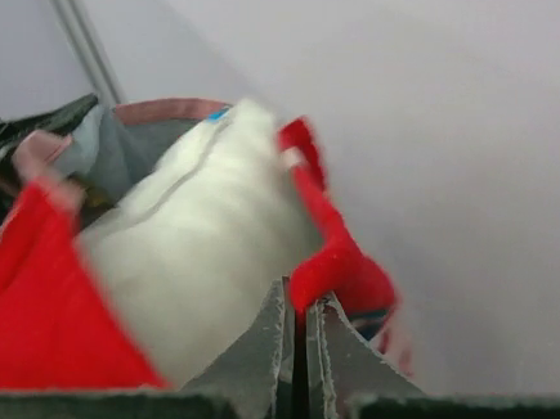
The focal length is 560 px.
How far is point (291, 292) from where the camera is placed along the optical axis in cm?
12.8

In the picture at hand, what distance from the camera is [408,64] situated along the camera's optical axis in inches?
22.69

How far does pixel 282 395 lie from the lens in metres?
0.074

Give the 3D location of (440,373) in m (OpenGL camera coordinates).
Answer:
(0.234, -0.238, -0.785)

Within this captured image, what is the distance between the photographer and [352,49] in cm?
60.9

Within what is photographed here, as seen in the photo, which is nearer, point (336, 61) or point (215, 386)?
point (215, 386)

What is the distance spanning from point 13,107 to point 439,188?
740 mm

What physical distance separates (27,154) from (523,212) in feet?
1.543

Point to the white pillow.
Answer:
(197,247)

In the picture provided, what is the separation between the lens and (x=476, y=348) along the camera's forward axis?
0.716 meters

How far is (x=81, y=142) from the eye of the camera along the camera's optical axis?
404 millimetres

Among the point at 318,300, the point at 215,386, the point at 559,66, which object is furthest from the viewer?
the point at 559,66

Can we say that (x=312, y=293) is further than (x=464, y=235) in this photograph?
No

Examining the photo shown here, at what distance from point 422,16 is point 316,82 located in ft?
0.534

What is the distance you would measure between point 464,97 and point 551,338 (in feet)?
1.013

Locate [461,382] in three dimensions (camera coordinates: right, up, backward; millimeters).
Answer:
(259, -246, -768)

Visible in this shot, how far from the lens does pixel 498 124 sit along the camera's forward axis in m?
0.546

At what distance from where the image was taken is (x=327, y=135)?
696 millimetres
